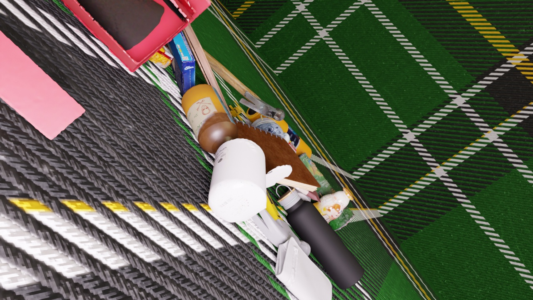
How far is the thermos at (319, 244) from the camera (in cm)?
74.6
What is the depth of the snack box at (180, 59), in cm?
72.5
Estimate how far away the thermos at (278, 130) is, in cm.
109.1
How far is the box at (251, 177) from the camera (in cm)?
55.5
